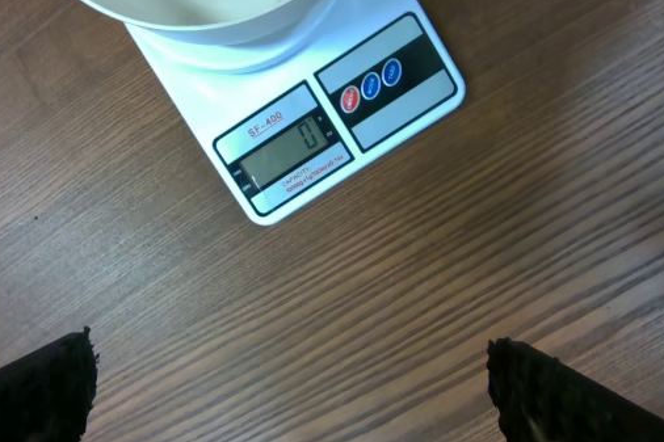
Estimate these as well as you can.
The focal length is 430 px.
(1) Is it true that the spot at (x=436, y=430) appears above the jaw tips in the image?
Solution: no
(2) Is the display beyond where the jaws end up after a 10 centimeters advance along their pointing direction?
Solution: yes
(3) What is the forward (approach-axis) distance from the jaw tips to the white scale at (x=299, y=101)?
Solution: 18.4 centimeters
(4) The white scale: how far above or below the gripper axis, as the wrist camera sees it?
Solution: 1.8 centimeters up
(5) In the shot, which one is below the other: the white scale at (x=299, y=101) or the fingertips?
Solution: the fingertips
